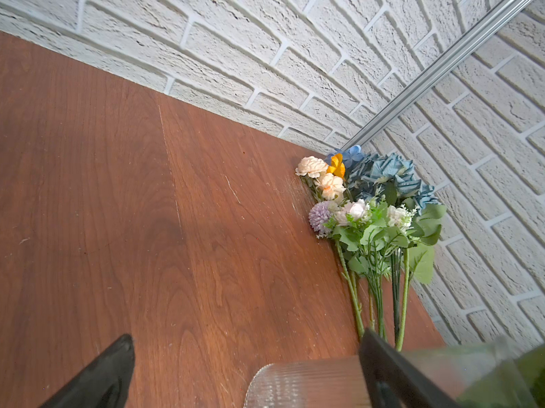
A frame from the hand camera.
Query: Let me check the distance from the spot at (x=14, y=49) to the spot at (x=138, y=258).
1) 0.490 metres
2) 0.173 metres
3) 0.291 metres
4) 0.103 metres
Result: 3)
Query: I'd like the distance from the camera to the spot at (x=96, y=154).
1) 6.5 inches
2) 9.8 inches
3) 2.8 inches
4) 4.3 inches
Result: 2)
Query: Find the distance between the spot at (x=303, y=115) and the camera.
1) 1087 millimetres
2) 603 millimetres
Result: 2)
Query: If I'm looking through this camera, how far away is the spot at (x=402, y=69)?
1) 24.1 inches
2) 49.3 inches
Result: 1)
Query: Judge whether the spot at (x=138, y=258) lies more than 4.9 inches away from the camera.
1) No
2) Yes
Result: 2)
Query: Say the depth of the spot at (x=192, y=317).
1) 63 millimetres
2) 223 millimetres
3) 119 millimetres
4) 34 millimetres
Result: 2)
